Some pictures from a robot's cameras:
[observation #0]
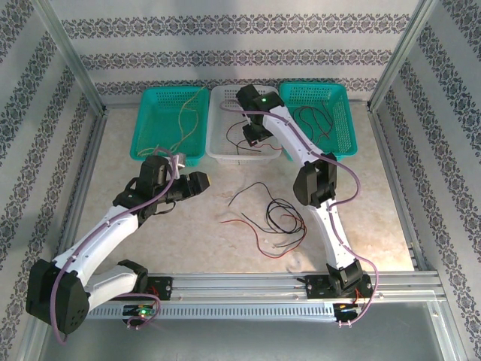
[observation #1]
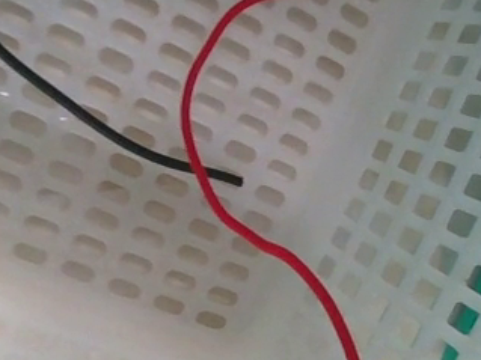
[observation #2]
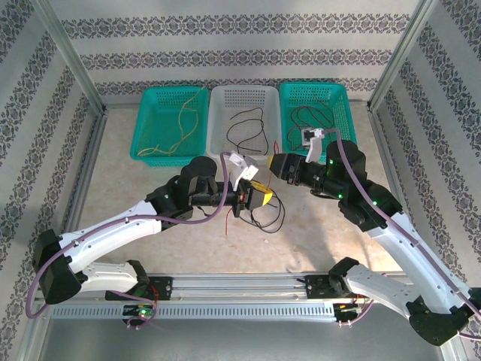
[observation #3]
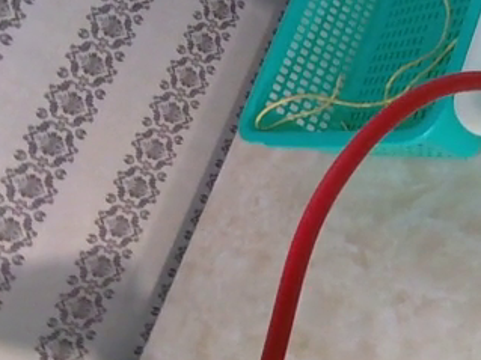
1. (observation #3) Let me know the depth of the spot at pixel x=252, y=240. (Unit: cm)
Roughly 70 centimetres.
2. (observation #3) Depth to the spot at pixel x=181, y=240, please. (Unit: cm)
Depth: 88 centimetres.
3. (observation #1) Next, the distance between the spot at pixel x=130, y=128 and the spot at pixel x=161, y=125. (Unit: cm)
Roughly 1 centimetre.
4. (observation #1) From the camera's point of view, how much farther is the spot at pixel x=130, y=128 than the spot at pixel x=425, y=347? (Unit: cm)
Just about 4 centimetres.
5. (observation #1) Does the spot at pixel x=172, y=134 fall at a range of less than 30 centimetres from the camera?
Yes
